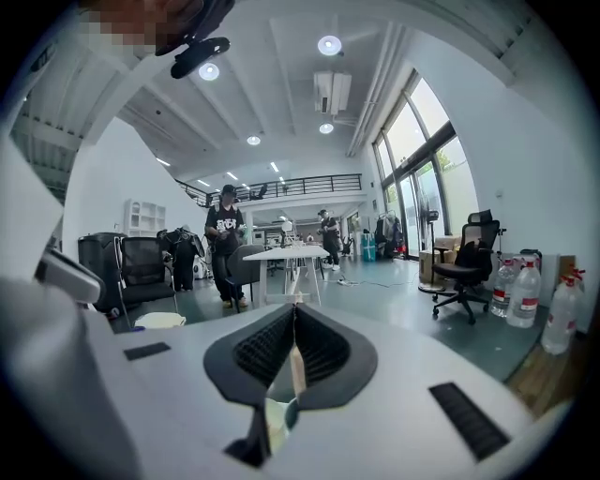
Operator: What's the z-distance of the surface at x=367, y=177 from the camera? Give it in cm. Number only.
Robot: 496.4
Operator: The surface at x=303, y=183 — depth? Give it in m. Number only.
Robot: 5.868
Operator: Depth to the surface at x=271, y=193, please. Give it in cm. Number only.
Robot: 635.9
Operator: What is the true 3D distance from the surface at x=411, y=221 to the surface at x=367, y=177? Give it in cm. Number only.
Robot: 263.2
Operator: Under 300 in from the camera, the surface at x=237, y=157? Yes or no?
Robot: Yes.
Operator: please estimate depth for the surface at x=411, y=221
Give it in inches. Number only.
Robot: 124.9
